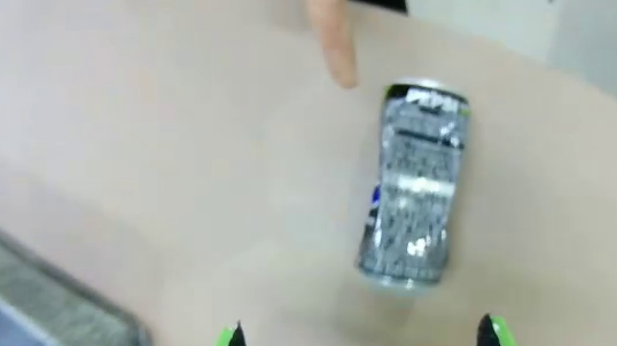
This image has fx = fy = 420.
Let's figure out how wide the can is. Report lengths in centimeters. Roughly is fine. Just the number.
4
How far are the basket @ column 43, row 330 and the can @ column 415, row 197 from each other? Report lengths in centimeters. Roughly is fine. Just the number.
25
Let me know the length of the can. Report lengths in centimeters. Roughly is fine. Just the number.
11
Depth estimate for the can, please. Report lengths in centimeters. Roughly is fine. Just the number.
22
